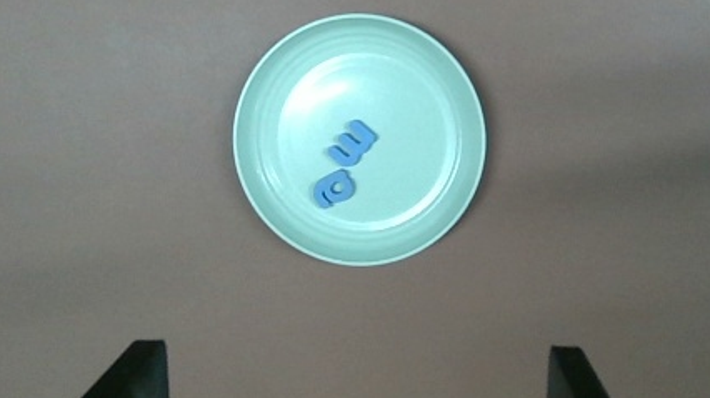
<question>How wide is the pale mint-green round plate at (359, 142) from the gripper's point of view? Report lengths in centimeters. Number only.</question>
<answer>19.9</answer>
